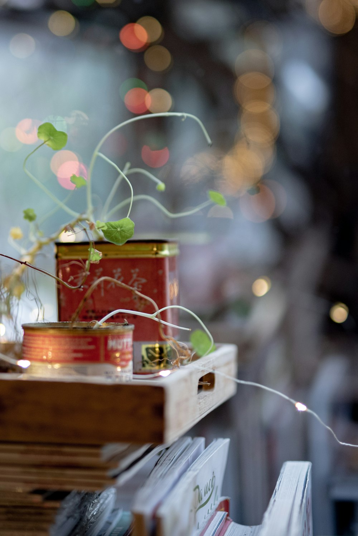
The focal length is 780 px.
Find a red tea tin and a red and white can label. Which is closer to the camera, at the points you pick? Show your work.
Red tea tin: at (112, 297), depth ≈ 61.5 cm
Red and white can label: at (78, 348), depth ≈ 52.6 cm
Depths: 52.6 < 61.5
Answer: red and white can label
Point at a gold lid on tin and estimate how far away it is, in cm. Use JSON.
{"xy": [119, 249], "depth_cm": 61.8}
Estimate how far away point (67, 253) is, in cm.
63.0
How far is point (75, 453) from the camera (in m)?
0.50
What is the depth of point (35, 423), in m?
0.50
